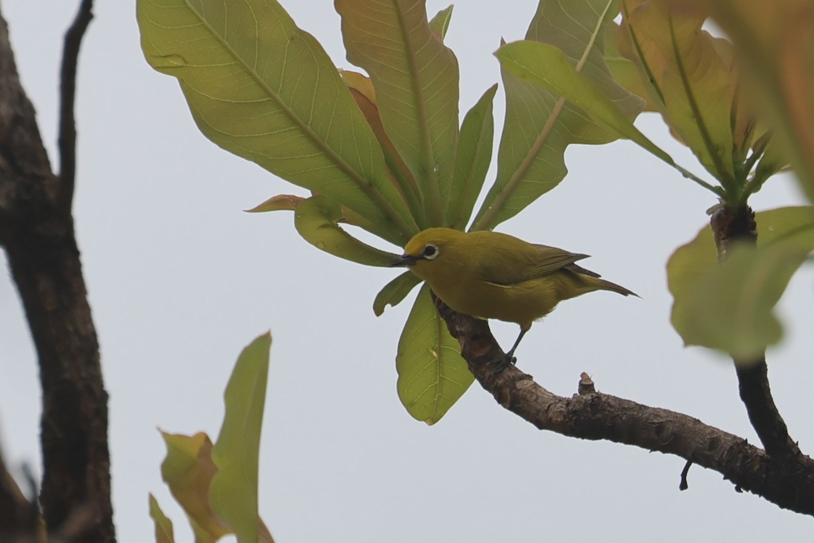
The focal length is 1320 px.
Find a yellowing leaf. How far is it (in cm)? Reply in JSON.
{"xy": [388, 148], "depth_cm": 60.0}
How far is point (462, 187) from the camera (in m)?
0.593
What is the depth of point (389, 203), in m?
0.576
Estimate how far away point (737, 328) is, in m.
0.340
